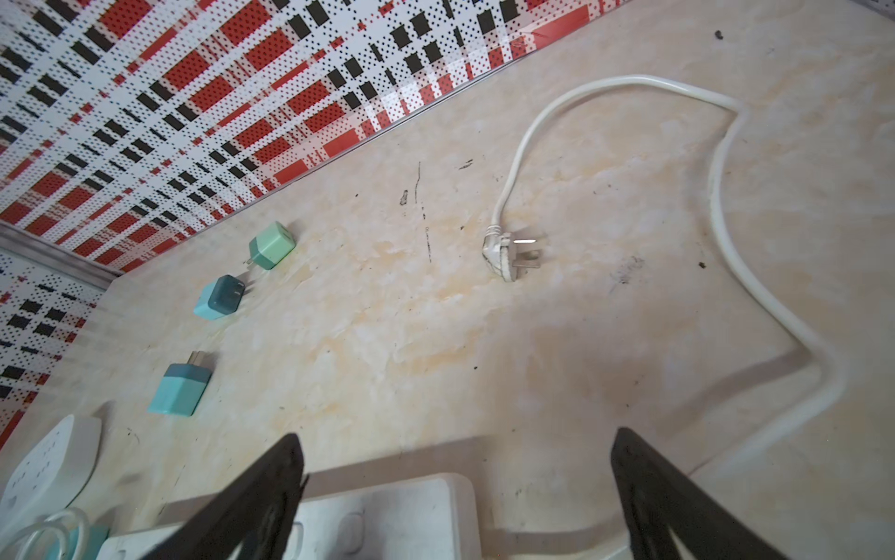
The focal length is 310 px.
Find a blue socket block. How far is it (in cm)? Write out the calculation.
Location: (222, 294)
Opposite edges: (202, 290), (237, 307)
Size in pixels = √((237 - 202)² + (307 - 290)²) = 39 px
True size ≈ 4.7 cm
Depth = focal length · true size / size in pixels = 310 · 4.7 / 39 = 37.4 cm
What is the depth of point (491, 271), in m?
0.24
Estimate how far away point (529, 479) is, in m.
0.17
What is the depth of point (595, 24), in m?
0.35
